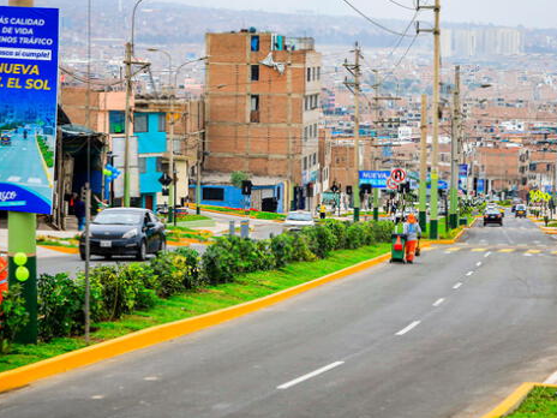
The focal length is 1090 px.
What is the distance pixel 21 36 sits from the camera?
46.8ft

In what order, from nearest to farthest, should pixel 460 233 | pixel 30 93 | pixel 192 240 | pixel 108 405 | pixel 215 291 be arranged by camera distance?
pixel 108 405
pixel 30 93
pixel 215 291
pixel 192 240
pixel 460 233

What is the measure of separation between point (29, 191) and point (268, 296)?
9.73m

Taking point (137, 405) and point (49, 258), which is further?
point (49, 258)

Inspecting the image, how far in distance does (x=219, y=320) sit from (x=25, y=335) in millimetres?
5815

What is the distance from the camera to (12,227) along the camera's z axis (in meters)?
14.5

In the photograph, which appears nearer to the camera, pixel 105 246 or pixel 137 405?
pixel 137 405

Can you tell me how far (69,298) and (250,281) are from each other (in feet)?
31.5

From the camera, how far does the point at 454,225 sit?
67.0 meters

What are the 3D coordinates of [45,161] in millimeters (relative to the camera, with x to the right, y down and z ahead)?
(-3047, -619, 14333)

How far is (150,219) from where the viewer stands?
1278 inches

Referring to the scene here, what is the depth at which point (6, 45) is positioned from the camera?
14240mm

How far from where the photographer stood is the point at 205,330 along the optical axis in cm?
1869

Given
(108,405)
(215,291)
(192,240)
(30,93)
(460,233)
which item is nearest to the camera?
(108,405)

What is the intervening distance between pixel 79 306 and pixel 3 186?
2.41 meters

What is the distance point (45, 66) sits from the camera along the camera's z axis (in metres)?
14.4

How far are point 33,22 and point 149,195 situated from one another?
65234 mm

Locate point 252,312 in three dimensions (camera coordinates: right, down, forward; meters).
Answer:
(-0.51, 2.05, 21.57)

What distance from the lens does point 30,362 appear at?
541 inches

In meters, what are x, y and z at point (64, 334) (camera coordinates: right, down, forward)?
(-3.05, 1.78, 15.61)

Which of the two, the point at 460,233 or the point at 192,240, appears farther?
the point at 460,233

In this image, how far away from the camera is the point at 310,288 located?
26.6 meters

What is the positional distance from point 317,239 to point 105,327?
17.6 metres
